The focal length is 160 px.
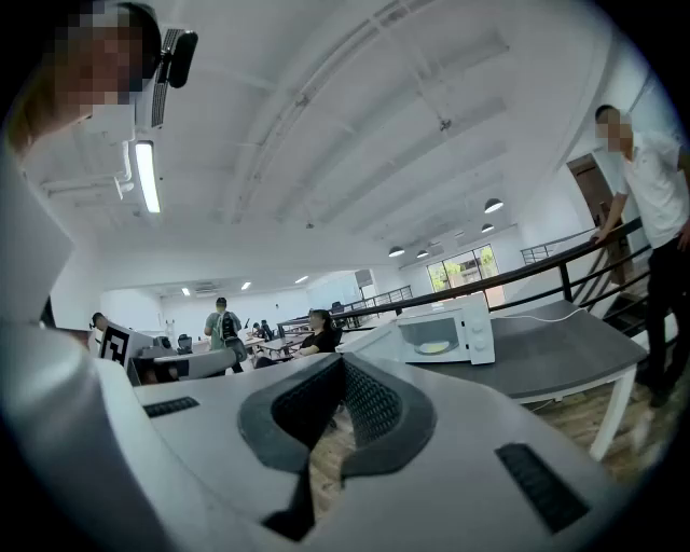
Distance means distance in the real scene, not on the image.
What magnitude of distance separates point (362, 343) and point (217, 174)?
3.268 m

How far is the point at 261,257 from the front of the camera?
3.703 metres

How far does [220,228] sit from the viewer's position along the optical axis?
316.0cm

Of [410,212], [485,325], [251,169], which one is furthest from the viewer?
[410,212]

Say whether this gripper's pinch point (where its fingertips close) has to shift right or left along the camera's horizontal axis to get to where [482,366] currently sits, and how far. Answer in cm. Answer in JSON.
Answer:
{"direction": "right", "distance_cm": 56.7}

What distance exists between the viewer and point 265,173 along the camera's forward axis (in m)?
2.267

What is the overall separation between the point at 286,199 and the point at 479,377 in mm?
4121

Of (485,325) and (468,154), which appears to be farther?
(468,154)

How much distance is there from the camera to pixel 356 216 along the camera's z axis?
16.096ft

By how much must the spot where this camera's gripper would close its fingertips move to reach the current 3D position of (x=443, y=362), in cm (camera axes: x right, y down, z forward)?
(47.8, 37.0, 54.4)

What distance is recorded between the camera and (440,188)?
3997 millimetres

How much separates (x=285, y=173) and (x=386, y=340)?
326.5 cm

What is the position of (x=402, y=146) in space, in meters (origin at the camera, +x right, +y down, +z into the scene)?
(1.167, -2.583, 2.685)

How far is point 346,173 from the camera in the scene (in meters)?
3.186

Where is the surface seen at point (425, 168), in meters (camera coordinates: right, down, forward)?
(1.977, -2.590, 3.354)

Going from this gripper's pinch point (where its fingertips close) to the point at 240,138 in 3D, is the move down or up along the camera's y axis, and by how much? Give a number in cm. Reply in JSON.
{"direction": "up", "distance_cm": 188.4}

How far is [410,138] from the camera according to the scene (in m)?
2.500

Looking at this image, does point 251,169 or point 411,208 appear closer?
point 251,169

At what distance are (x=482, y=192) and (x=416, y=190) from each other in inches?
102.40

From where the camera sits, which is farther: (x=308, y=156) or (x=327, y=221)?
(x=327, y=221)

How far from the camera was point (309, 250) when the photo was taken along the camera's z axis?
448.9 cm

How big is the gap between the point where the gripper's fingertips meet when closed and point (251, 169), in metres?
3.045

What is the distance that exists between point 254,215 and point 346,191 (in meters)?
2.337

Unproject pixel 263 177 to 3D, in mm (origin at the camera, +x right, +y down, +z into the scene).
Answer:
(-1360, -1624, 2334)

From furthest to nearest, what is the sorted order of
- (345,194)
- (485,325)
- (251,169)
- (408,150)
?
1. (345,194)
2. (408,150)
3. (251,169)
4. (485,325)

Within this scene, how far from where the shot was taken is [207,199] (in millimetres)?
2451

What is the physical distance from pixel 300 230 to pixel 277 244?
2.641 feet
